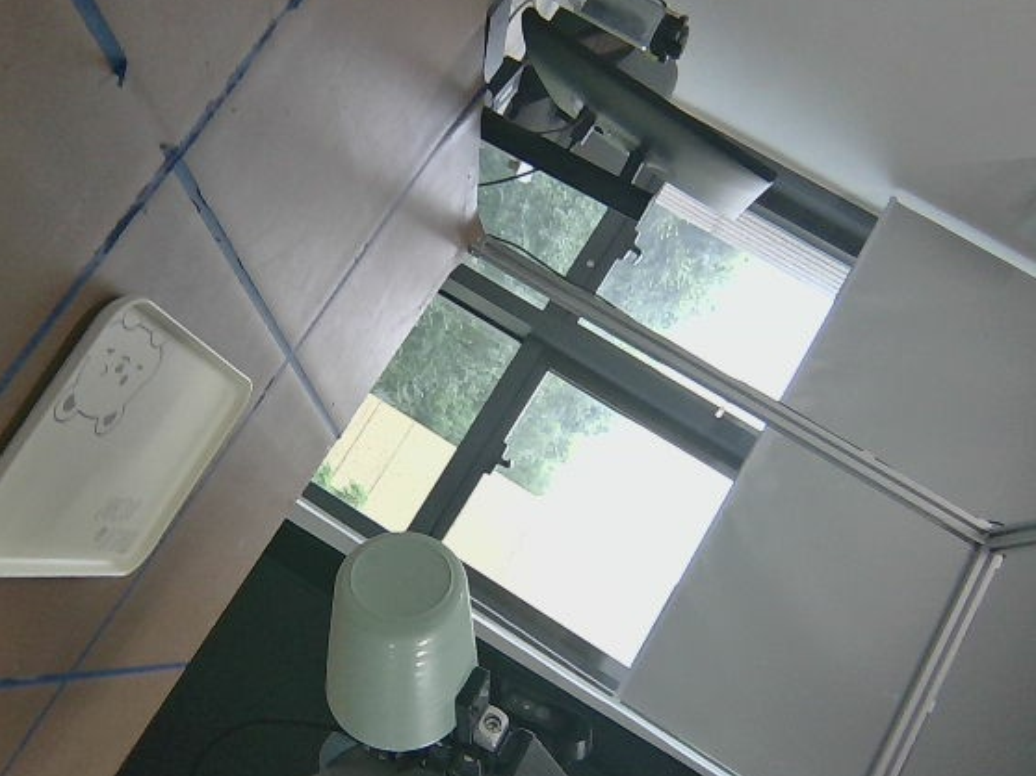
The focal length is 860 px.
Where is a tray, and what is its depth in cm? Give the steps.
Position in the image: (114, 446)
Opposite edges: (27, 576), (190, 334)
Apparent span = sqrt((190 - 27)^2 + (576 - 334)^2) = 292 px
Actual span: about 22.5 cm
Distance = focal length * actual span / apparent span = 860 * 22.5 / 292 = 66.3 cm
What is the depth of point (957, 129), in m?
2.270
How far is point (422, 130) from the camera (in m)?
0.936
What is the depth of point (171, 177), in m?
0.563
